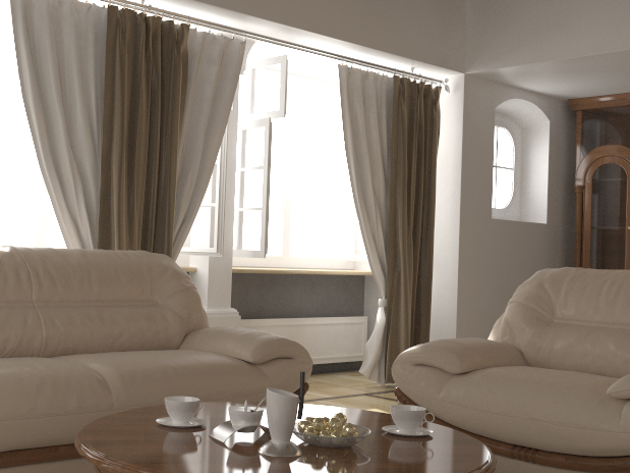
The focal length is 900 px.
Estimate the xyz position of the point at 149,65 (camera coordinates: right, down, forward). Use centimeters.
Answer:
(-92, -94, 493)

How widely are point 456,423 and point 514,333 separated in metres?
0.65

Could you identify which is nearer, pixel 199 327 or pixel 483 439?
pixel 483 439

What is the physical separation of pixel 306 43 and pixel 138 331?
108 inches

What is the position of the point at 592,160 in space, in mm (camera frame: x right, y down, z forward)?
(2274, -625, 7653)

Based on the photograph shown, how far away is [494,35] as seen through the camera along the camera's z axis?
666cm

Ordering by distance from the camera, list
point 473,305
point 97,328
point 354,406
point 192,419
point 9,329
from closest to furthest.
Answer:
point 192,419 < point 9,329 < point 97,328 < point 354,406 < point 473,305

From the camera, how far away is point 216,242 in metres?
5.59

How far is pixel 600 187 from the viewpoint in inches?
300

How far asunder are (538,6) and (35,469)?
4849 millimetres

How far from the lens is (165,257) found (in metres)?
4.35

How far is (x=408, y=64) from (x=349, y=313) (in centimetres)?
203

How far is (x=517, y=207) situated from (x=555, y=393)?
453 centimetres

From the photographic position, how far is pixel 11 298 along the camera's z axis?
358 centimetres

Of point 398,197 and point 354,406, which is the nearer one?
point 354,406

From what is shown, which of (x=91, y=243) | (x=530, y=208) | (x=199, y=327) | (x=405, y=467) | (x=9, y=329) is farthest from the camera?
(x=530, y=208)

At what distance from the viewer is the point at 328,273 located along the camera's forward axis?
6.75 meters

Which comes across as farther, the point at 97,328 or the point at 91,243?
the point at 91,243

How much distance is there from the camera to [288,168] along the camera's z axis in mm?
6935

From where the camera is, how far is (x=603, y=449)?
3267 millimetres

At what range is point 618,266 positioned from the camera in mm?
7485

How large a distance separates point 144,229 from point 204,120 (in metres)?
0.76

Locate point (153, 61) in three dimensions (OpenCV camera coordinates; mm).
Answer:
(-896, -968, 4940)
